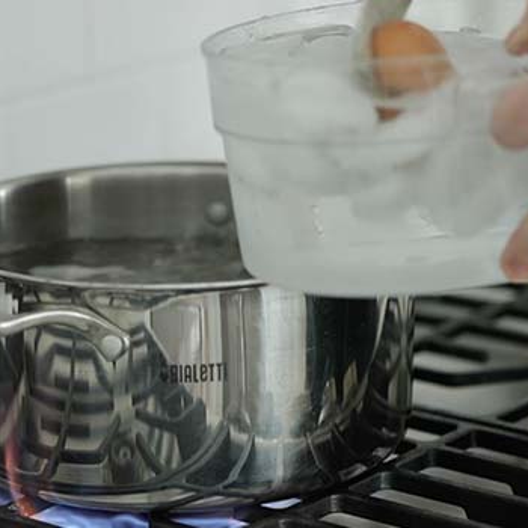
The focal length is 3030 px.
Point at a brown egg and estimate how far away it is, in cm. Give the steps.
Pixel: (406, 61)
Edges: (396, 116), (412, 23)
Span in the image = √((412 - 396)² + (116 - 23)²) = 94 px
Real span ≈ 4.5 cm
Depth = focal length · real span / span in the image = 3030 · 4.5 / 94 = 145.1 cm
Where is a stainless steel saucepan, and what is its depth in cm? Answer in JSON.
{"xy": [145, 349], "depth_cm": 156.7}
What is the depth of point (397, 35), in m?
1.46
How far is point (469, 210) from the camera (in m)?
1.47
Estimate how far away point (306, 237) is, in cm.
148.1
